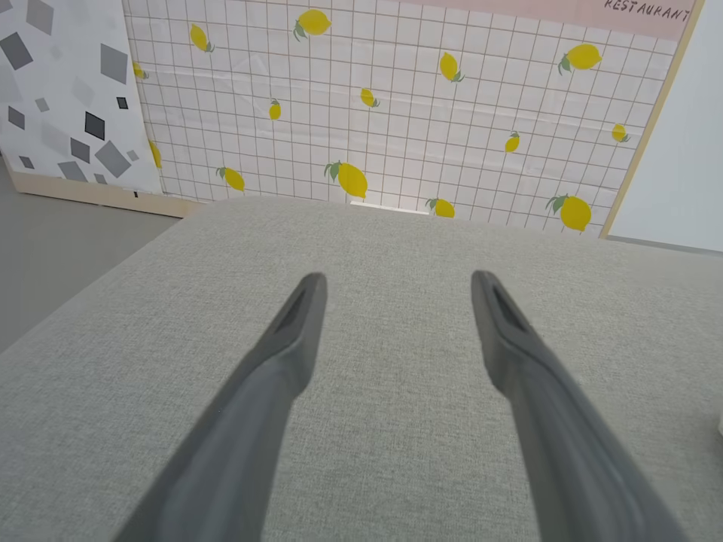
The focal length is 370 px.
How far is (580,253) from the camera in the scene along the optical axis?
1.289ft

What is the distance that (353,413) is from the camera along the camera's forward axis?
226 millimetres

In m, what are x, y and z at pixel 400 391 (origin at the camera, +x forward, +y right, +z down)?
(0.237, 0.025, 0.077)

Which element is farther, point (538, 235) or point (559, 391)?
point (538, 235)

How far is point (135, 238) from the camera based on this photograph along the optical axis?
105.7cm

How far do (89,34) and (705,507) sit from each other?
4.256 feet

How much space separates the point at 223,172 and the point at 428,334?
92.2cm

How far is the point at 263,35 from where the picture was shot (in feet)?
2.672

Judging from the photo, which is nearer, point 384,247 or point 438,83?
point 384,247

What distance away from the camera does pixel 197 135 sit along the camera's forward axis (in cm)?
97.8

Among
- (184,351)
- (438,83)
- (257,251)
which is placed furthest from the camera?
(438,83)

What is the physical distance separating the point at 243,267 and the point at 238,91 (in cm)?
72.6

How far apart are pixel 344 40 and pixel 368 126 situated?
0.189 meters

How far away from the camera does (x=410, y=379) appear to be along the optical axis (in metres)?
0.246

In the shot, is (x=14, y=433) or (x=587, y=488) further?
(x=14, y=433)

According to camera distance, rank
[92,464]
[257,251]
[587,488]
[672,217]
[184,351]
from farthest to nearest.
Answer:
[672,217], [257,251], [184,351], [92,464], [587,488]

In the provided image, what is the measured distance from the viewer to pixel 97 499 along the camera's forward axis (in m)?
0.189

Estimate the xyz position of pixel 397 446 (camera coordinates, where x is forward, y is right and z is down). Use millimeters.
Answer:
(210, 21, 99)

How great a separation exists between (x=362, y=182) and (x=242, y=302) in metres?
0.717

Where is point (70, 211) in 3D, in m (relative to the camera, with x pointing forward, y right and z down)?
(1.159, -0.898, -0.184)

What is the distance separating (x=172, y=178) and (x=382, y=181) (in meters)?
0.607

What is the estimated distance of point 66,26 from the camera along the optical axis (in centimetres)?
87.5

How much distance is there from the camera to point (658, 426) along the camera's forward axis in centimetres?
21.8
